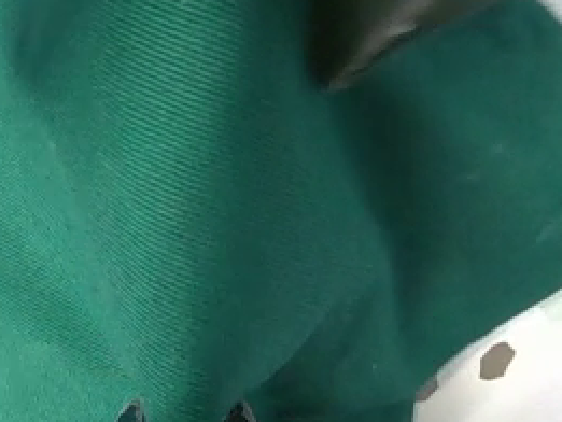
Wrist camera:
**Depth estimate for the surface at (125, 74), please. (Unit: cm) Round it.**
The depth is 12 cm.

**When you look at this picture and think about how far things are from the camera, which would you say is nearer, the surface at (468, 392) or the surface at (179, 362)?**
The surface at (179, 362) is closer.

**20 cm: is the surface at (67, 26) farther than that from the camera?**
nope

